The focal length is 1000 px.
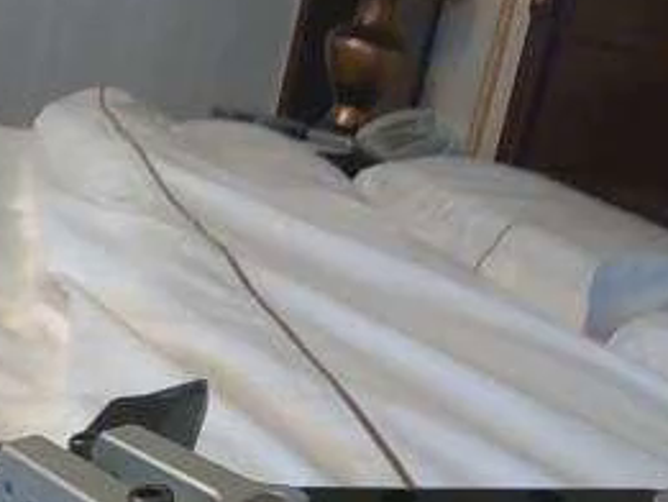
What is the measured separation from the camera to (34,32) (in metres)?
3.43

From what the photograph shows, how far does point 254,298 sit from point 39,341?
18.8 centimetres

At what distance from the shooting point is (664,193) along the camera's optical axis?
1.69 m

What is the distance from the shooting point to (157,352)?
25.36 inches

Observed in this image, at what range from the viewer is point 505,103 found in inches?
87.79

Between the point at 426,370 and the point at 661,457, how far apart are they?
15.6 cm

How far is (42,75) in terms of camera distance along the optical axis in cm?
347.5

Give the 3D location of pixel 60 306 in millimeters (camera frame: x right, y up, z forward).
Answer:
(-229, -45, 867)

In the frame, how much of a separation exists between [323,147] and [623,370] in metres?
1.54

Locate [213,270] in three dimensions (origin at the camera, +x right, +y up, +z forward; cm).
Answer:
(-9.1, -1.4, 78.3)

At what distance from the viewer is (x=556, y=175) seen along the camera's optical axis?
6.529ft

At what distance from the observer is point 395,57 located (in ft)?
8.10

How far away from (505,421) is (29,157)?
41.15 inches

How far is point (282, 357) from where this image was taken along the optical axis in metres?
0.64

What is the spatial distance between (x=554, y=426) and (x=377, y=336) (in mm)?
153

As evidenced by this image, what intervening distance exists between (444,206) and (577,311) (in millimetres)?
424

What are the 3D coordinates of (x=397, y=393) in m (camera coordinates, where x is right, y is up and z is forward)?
(0.039, -0.085, 0.610)

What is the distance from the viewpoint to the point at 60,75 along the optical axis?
3495 mm
